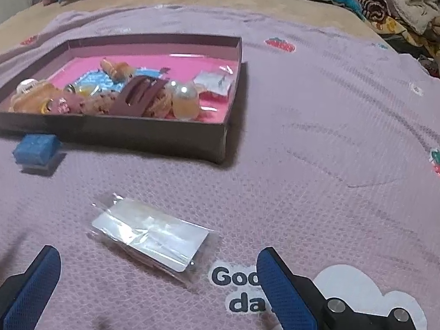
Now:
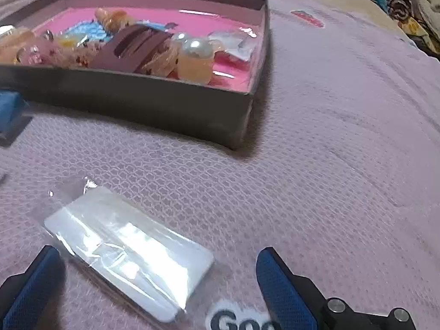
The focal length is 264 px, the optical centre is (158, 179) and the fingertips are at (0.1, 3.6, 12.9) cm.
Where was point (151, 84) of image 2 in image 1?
[155, 124]
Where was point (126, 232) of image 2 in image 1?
[148, 222]
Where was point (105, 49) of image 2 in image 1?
[118, 98]
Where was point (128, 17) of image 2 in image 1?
[130, 68]
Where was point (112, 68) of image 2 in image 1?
[126, 114]
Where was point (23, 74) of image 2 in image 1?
[52, 120]
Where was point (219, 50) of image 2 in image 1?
[203, 91]
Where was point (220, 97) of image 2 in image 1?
[203, 128]
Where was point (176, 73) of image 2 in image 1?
[172, 112]
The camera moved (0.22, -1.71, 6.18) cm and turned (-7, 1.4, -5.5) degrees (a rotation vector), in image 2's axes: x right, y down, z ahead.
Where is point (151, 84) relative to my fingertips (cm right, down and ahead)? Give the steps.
Match in image 1: (155, 124)
Lens distortion: small
Without the rotation = (155, 124) rotated by (7, -1.4, 5.5) degrees = (155, 89)
Disparity in y = 89 - 84 = 5 px, too small to triangulate
Estimated depth: about 13.6 cm
Right of the camera: about -0.4 cm
Down from the camera: about -5.1 cm
Offset = (right, down, depth) - fingertips = (-0.4, -5.1, 13.6) - (0.1, 3.6, 12.9) = (-0.5, -8.7, 0.7) cm
Would closing now pinch that exact spot? no
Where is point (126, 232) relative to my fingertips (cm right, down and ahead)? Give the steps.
Match in image 1: (148, 222)
Lens distortion: small
Without the rotation = (148, 222) rotated by (7, -1.4, 5.5) degrees = (139, 188)
Disparity in y = 188 - 232 = -44 px
Pixels from centre = 188 - 179 = 9 px
Depth = (focal length * move down - pixels from centre * move ahead) / disparity = (264 * (-1.71) - 9 * 6.18) / (-44) = (-451.44 - 55.62) / (-44) = -507.06 / (-44) = 11.5 cm
Right of the camera = (x - centre x) * depth / focal length = (126 - 158) * 11.5 / 264 = -1.4 cm
Down from the camera = (y - centre y) * depth / focal length = (232 - 179) * 11.5 / 264 = 2.3 cm
Offset = (right, down, depth) - fingertips = (-1.4, 2.3, 11.5) - (0.1, 3.6, 12.9) = (-1.5, -1.3, -1.4) cm
Would closing now pinch that exact spot? maybe
